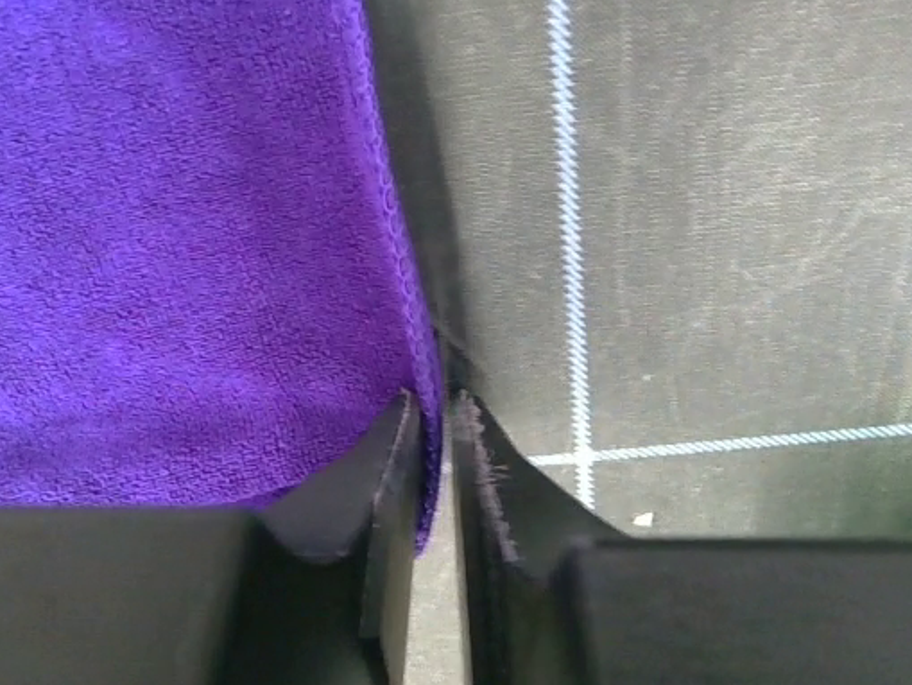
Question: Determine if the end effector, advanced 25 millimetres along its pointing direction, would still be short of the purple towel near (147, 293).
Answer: No

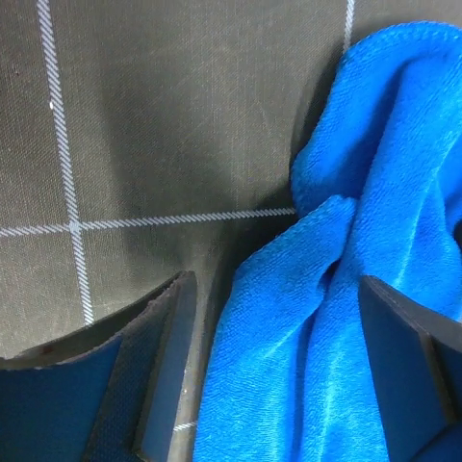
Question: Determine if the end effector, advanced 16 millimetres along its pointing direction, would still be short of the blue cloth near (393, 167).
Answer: Yes

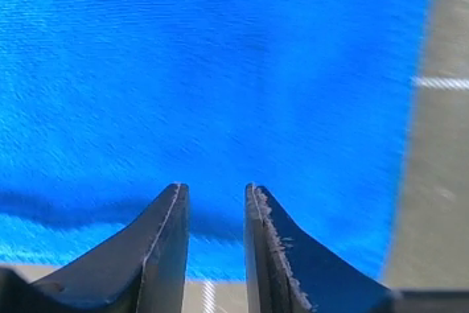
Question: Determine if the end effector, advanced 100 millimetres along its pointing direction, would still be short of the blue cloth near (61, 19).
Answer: No

